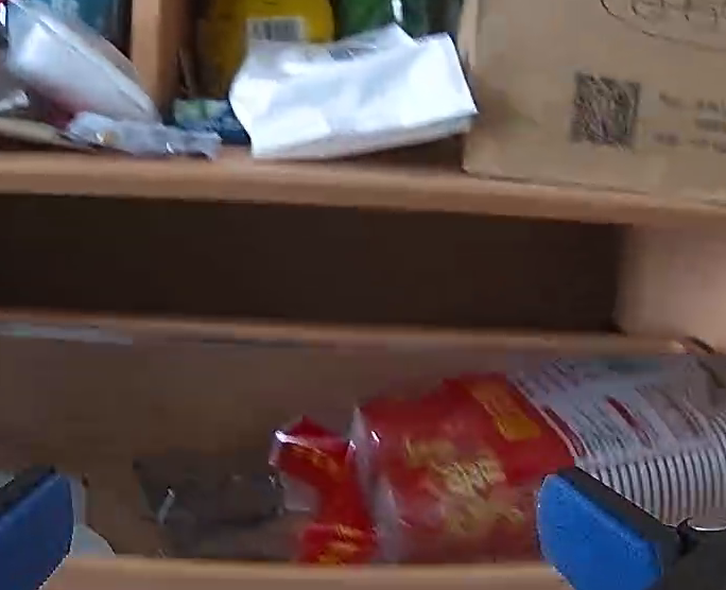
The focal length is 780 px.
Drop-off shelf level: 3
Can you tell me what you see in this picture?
An open wooden drawer holds a red and clear plastic package and a dark bag, with a cardboard box and various packets on the shelf above.

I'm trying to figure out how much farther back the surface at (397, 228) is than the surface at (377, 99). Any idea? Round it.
around 0.34 m

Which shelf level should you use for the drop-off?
Level 3

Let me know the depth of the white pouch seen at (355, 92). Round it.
around 0.35 m

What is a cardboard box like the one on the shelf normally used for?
It is used for storing or shipping things.

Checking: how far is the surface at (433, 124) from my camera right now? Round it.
around 0.35 m

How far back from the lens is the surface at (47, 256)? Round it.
around 0.65 m

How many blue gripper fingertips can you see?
Two blue fingertips

